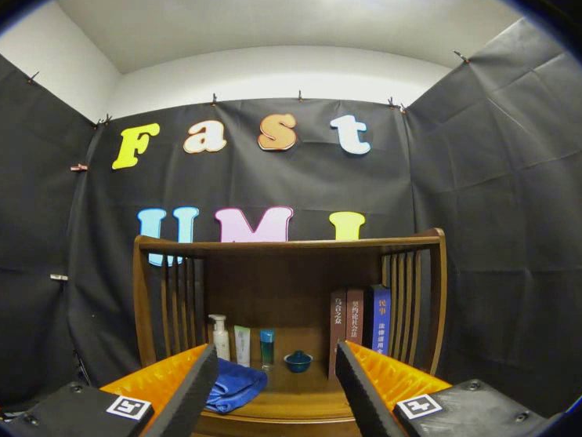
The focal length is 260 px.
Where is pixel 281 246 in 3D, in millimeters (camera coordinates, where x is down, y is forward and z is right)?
(53, 418, -15)

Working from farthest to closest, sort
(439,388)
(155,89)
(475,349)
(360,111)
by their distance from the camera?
(155,89) > (360,111) > (475,349) > (439,388)

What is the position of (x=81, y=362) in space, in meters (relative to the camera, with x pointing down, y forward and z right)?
(0.885, 0.827, -1.168)

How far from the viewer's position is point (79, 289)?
97.3 cm

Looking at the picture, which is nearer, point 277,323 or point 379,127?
point 277,323

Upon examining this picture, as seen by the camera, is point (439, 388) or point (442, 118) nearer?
point (439, 388)

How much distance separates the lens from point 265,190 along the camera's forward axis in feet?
3.90

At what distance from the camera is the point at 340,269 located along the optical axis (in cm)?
73.2

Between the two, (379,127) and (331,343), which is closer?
(331,343)

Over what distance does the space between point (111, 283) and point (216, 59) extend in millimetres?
2136

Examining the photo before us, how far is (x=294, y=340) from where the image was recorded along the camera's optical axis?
680mm

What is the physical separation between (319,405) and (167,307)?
1.355 feet

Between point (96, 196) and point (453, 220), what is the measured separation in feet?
5.90

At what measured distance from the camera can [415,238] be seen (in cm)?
41.3

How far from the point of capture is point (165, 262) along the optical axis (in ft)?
1.68

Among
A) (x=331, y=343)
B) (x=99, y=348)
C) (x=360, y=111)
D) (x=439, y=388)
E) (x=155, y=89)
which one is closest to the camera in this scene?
(x=439, y=388)

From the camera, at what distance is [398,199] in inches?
47.19

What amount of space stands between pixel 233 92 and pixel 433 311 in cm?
179.6

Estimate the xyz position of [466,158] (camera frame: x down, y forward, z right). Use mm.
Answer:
(-327, 927, 789)

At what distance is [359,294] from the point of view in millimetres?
549

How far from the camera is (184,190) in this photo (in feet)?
3.88

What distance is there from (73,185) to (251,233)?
1119 mm

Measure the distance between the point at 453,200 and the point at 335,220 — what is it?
0.56 metres
